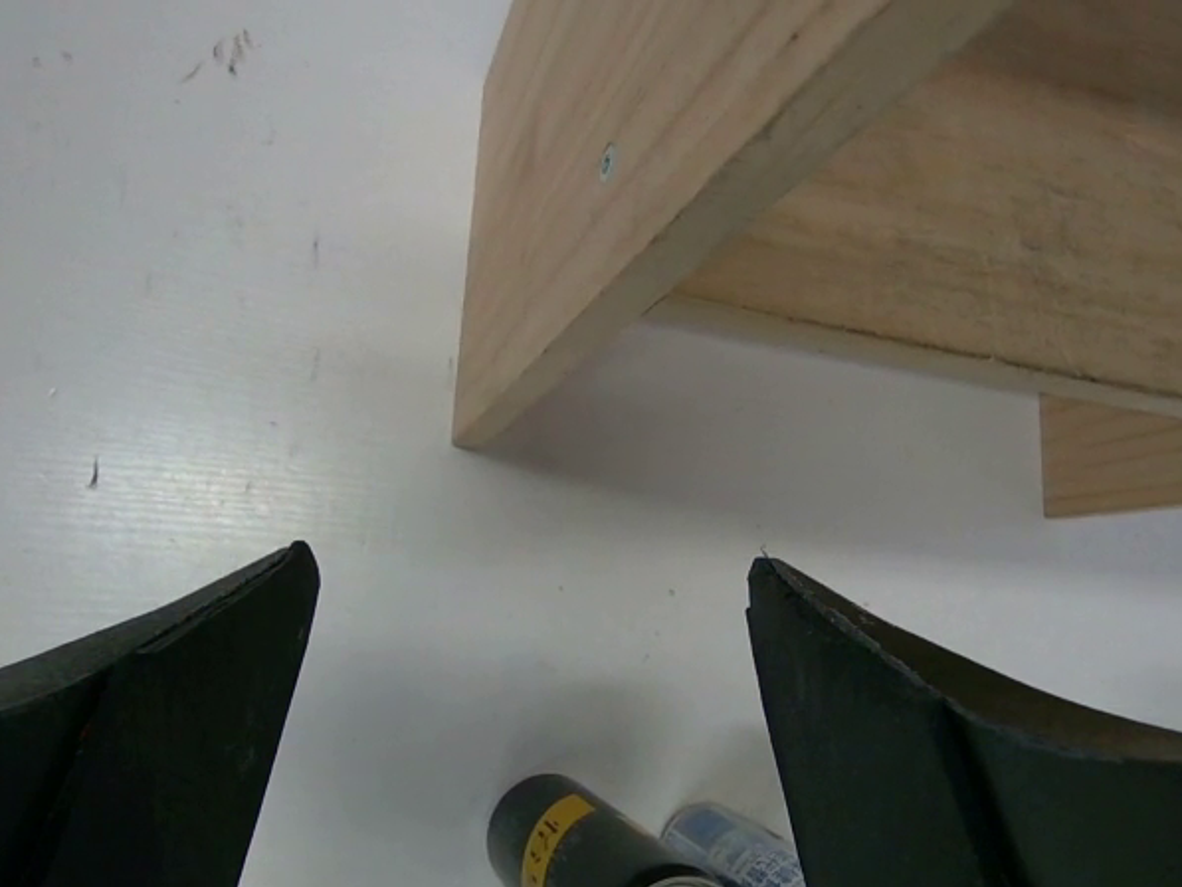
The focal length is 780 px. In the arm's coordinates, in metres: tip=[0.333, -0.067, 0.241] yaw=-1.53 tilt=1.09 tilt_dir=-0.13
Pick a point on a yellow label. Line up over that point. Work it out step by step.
Yellow label: pixel (569, 810)
Spot straight below the gripper: (392, 601)
Offset right in the image ≈ 0.068 m
Offset up in the image ≈ -0.083 m
Image right, in the arm's axes = (cos(yaw), sin(yaw)) = (cos(-1.53), sin(-1.53)) = (0.041, -0.999)
Image up, in the arm's axes = (-sin(yaw), cos(yaw)) = (0.999, 0.041)
Move = offset right × image right + offset up × image up = 0.068 × (0.041, -0.999) + (-0.083) × (0.999, 0.041) = (-0.080, -0.071) m
New position = tip + move = (0.333, -0.067) + (-0.080, -0.071) = (0.253, -0.138) m
Length of the move = √((-0.080)² + (-0.071)²) = 0.107 m
Lined up before moving (within 0.02 m)? 0.107 ≥ 0.02, so no
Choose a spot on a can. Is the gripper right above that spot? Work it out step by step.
Can: pixel (591, 880)
Spot straight below the gripper: (392, 601)
Offset right in the image ≈ 0.056 m
Offset up in the image ≈ -0.092 m
Image right, in the arm's axes = (cos(yaw), sin(yaw)) = (cos(-1.53), sin(-1.53)) = (0.041, -0.999)
Image up, in the arm's axes = (-sin(yaw), cos(yaw)) = (0.999, 0.041)
Move = offset right × image right + offset up × image up = 0.056 × (0.041, -0.999) + (-0.092) × (0.999, 0.041) = (-0.090, -0.060) m
New position = tip + move = (0.333, -0.067) + (-0.090, -0.060) = (0.243, -0.127) m
Length of the move = √((-0.090)² + (-0.060)²) = 0.108 m
Lined up (within 0.02 m)? 0.108 ≥ 0.02, so no
